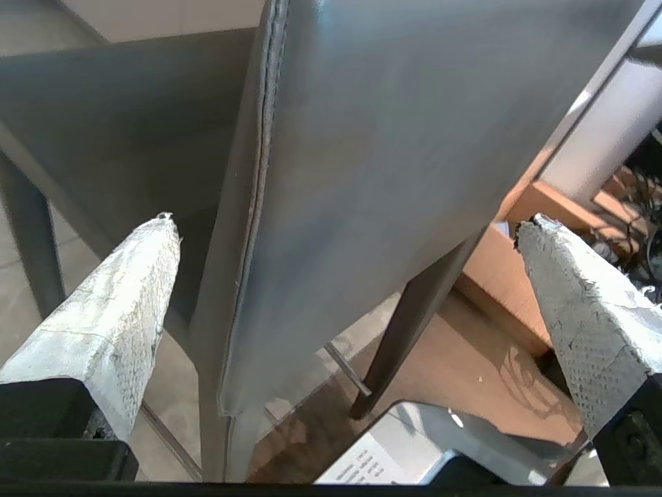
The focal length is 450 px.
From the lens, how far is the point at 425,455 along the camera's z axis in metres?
0.580

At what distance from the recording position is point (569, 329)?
0.333ft

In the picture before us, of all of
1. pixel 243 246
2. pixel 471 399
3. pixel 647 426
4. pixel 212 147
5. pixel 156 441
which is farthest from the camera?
pixel 471 399

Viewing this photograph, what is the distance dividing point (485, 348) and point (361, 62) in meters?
1.063

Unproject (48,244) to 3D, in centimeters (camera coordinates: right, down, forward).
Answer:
(-35.1, -0.6, 53.4)

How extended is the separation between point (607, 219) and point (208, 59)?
3.193 ft

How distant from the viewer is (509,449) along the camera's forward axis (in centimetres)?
61.5

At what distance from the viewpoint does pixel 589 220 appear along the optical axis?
1068 mm

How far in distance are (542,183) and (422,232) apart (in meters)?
1.054

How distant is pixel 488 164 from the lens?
320mm

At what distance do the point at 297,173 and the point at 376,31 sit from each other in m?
0.052

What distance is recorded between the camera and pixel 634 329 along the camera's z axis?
8.6 centimetres

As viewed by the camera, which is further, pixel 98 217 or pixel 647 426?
pixel 98 217

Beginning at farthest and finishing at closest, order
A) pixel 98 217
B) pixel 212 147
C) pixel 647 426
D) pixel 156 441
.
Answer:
pixel 156 441, pixel 212 147, pixel 98 217, pixel 647 426

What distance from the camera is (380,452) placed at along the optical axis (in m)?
0.579

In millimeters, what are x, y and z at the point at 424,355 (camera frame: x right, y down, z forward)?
(212, 246, 1025)

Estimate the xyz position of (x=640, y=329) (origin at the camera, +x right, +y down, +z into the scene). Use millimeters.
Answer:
(58, 15, 86)

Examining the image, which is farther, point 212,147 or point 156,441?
point 156,441

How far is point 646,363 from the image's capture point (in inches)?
3.09

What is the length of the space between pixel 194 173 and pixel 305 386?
616 millimetres

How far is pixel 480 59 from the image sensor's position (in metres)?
0.206

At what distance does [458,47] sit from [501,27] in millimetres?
32

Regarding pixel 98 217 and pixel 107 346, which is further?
pixel 98 217
